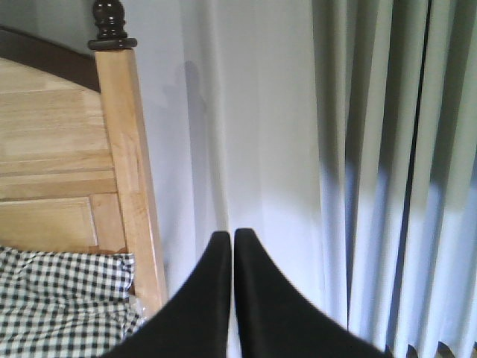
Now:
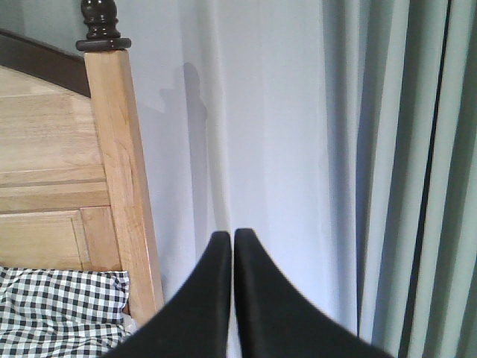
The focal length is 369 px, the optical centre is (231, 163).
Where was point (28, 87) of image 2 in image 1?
[43, 83]
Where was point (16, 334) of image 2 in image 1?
[31, 309]
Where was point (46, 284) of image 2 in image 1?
[58, 265]
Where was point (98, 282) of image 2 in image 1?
[105, 263]
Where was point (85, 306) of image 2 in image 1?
[93, 286]
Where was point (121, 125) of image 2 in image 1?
[128, 118]
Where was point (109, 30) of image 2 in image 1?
[117, 30]
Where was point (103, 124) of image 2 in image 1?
[111, 117]
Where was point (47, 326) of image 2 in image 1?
[59, 303]
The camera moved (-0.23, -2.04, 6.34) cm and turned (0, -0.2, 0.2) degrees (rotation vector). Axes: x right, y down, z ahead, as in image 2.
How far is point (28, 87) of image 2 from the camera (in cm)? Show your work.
Same point in image 1: (43, 83)
Lens distortion: small
With the camera's turn undone = (43, 83) rotated by (0, 0.2, -0.2) degrees = (44, 84)
Parallax in x = 44 − 28 = 16 px
Pixels from centre = 44 − 231 = -187 px
Depth = (focal length × move right − pixels from centre × move ahead) ÷ parallax = (369 × (-0.23) − (-187) × 6.34) ÷ 16 = (-84.87 − (-1185.58)) ÷ 16 = 1100.71 ÷ 16 = 68.8 cm
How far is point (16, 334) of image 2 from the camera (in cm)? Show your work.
Same point in image 1: (31, 309)
Lens distortion: small
With the camera's turn undone = (31, 309) rotated by (0, 0.2, -0.2) degrees = (33, 309)
Parallax in y = 309 − 334 = -25 px
Pixels from centre = 309 − 163 = 146 px
Depth = (focal length × move down − pixels from centre × move ahead) ÷ parallax = (369 × (-2.04) − 146 × 6.34) ÷ (-25) = (-752.76 − 925.64) ÷ (-25) = -1678.4 ÷ (-25) = 67.1 cm
